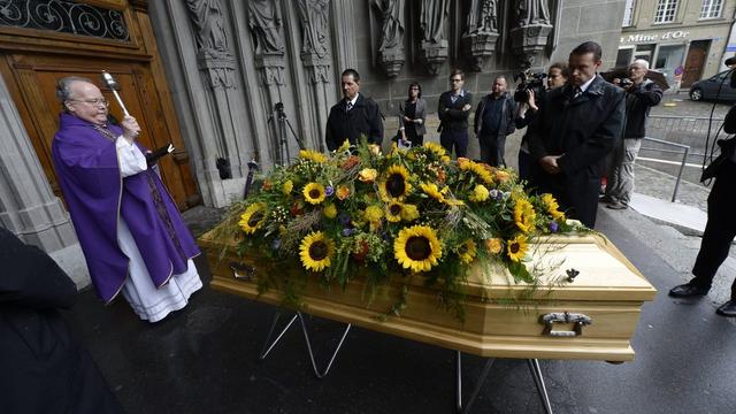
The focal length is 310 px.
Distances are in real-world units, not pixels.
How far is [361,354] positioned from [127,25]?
4.59m

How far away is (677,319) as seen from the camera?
2.25m

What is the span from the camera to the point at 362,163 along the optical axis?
1.55m

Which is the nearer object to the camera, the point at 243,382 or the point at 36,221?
the point at 243,382

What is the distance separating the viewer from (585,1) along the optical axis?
516cm

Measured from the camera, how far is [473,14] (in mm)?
5250

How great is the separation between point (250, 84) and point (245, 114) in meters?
0.47

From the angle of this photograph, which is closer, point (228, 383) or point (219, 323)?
point (228, 383)

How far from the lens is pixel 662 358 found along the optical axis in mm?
1958

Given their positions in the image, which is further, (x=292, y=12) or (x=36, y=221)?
(x=292, y=12)

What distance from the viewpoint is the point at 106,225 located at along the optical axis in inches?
86.3

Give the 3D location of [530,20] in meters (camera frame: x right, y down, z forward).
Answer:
(2.63, -3.02, 5.08)

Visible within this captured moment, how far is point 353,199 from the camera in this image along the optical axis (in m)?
1.37

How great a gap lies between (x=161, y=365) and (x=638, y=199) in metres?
5.95

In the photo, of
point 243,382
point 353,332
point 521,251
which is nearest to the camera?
point 521,251

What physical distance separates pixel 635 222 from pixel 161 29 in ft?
20.7

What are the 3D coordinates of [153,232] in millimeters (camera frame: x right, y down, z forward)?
(-1599, 193, 2342)

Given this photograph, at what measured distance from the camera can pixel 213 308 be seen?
268 cm

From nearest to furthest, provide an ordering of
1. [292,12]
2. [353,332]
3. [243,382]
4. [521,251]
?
[521,251], [243,382], [353,332], [292,12]

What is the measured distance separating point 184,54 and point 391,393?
15.3ft

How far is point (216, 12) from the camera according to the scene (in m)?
4.28

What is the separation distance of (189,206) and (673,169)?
923cm

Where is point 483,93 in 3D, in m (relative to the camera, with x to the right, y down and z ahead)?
(2.16, -2.12, 5.87)
